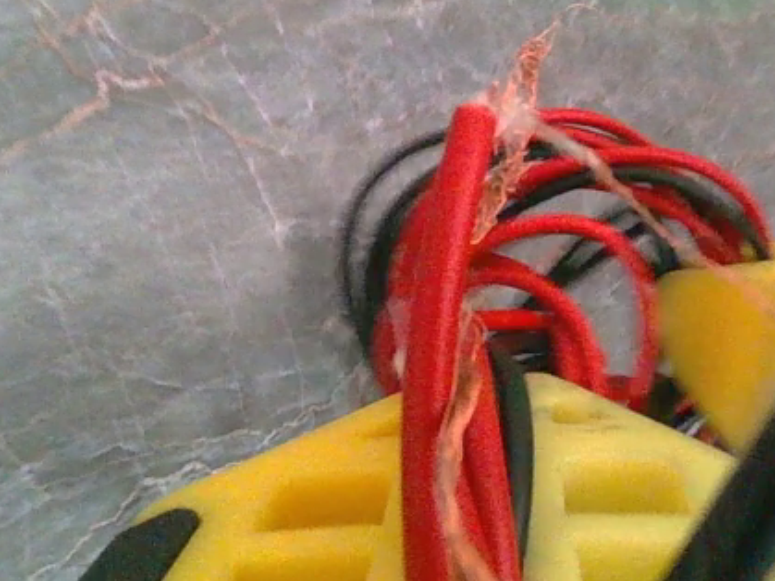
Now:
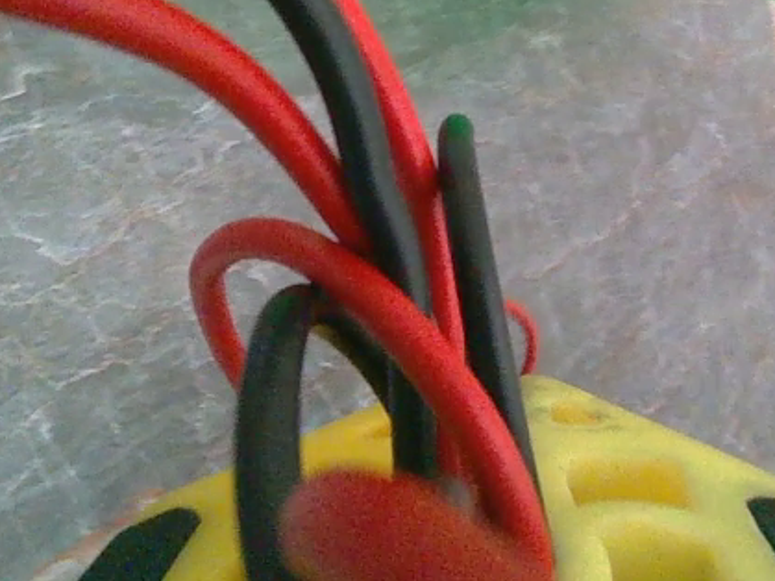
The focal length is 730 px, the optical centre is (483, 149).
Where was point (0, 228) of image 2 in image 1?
[449, 59]
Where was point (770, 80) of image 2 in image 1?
out of view
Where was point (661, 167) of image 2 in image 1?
out of view
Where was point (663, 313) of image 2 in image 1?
out of view
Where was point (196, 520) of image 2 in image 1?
on the gripper
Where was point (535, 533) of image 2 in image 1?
on the gripper
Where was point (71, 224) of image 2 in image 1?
[487, 60]
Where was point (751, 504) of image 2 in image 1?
on the gripper
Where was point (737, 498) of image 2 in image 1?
on the gripper
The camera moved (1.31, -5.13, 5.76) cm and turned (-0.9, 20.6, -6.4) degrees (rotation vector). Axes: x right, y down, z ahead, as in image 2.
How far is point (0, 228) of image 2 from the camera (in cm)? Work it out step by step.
Match in image 1: (449, 59)
Lens distortion: small
Corrected for the turn = (449, 59) rotated by (0.9, -20.6, 6.4) degrees = (182, 20)
Shift in y = 20 − 228 = -208 px
Pixels from centre = 20 − 149 = -129 px
Depth = (focal length × move down − pixels from centre × move ahead) ÷ shift = (730 × (-5.13) − (-129) × 5.76) ÷ (-208) = (-3744.9 − (-743.04)) ÷ (-208) = -3001.86 ÷ (-208) = 14.4 cm
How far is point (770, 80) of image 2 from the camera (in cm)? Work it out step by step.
Match in image 1: out of view, so can't triangulate
Depth by eye ≈ 57.1 cm
